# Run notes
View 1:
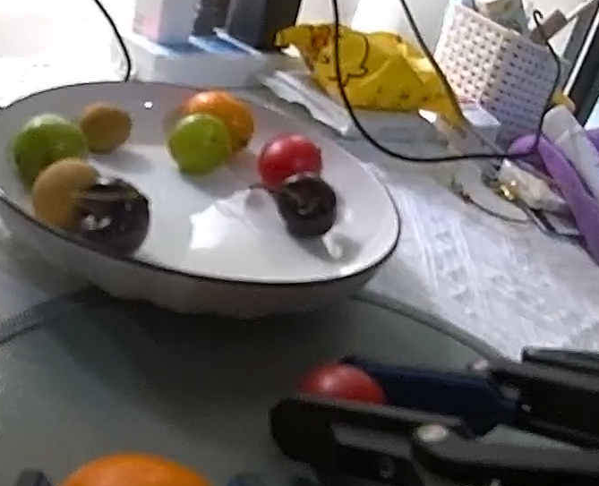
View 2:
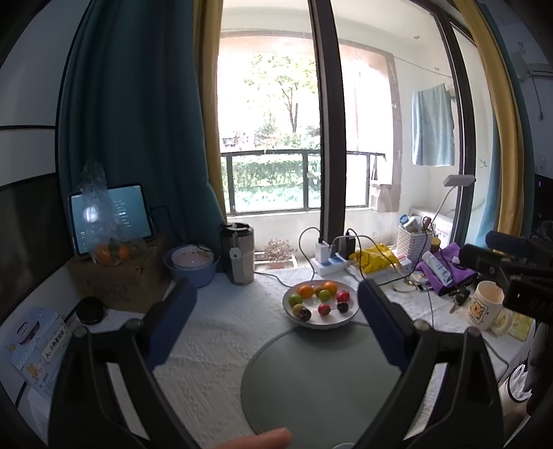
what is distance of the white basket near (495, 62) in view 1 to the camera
0.456 m
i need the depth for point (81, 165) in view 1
0.187 m
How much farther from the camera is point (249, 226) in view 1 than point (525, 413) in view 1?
0.083 m
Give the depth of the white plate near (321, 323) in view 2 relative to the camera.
0.403 m
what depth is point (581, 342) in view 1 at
0.288 m
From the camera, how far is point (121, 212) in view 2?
0.469 m
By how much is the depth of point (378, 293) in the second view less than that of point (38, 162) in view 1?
0.104 m
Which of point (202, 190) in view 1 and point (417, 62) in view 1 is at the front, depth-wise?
Point (202, 190) in view 1
